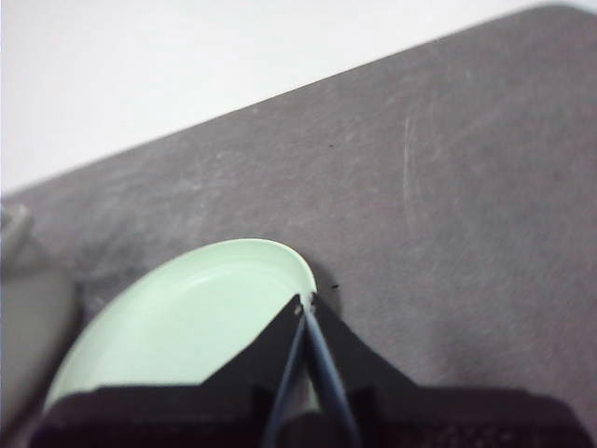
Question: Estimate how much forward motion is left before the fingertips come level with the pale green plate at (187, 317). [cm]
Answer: 17.3 cm

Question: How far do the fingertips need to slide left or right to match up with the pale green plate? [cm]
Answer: left 9.5 cm

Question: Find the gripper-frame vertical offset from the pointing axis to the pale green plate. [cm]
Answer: down 12.2 cm

